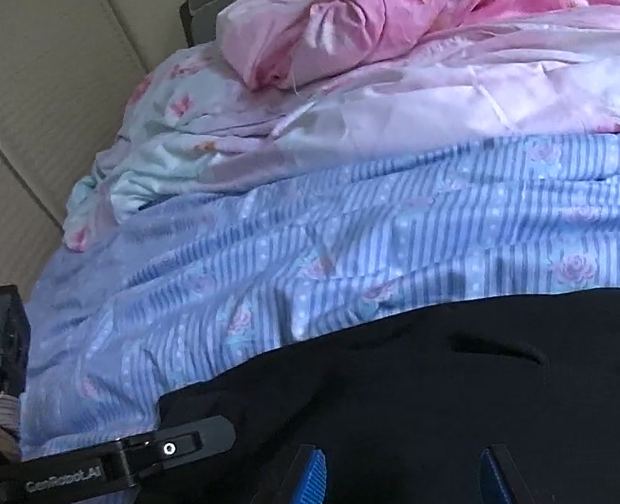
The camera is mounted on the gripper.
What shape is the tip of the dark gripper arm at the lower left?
Rounded
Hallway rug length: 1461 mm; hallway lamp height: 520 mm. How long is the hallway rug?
The hallway rug is 1461 mm long.
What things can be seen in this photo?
There is a pink and pale floral cloth, a blue striped cloth with roses, a black cloth, and parts of a gripper.
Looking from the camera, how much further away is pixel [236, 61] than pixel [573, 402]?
458 mm
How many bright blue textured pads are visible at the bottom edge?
Two
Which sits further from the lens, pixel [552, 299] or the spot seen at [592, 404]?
Pixel [552, 299]
